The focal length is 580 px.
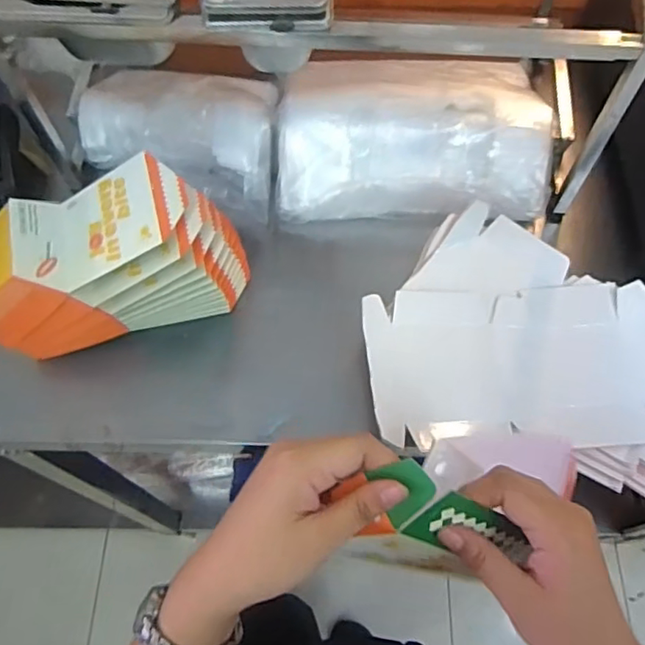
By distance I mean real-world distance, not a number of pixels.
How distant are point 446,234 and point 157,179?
30.4 cm

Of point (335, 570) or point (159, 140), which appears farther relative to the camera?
point (335, 570)

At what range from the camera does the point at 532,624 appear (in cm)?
27.6

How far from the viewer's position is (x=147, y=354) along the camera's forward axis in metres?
0.62

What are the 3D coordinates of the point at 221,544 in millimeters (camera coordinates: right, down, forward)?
(-52, 115, 289)

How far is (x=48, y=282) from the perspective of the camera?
536mm

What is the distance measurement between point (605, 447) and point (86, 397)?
0.52 meters

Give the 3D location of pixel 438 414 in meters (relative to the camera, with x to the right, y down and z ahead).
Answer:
(0.113, 0.091, 0.552)

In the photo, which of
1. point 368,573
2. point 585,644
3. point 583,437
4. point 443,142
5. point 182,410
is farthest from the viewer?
point 368,573

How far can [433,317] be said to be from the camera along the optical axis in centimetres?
60.1

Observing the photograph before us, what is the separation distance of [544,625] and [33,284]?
0.49 m

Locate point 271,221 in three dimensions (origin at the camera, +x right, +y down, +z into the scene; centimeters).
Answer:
(-6.1, -11.8, 70.1)

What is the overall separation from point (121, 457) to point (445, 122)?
2.527 ft

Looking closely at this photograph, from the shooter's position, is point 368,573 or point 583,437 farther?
point 368,573

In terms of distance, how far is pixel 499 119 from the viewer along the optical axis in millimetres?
660

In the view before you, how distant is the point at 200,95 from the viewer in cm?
69.1

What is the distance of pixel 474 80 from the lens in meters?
0.70

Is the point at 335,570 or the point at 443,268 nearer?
the point at 443,268

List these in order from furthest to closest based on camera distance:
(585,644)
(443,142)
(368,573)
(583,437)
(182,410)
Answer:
(368,573)
(443,142)
(182,410)
(583,437)
(585,644)

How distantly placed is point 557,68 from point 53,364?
68.6cm

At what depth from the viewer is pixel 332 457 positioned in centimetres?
28.7

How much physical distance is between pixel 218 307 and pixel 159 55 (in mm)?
257

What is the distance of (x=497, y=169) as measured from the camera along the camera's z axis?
2.180 feet
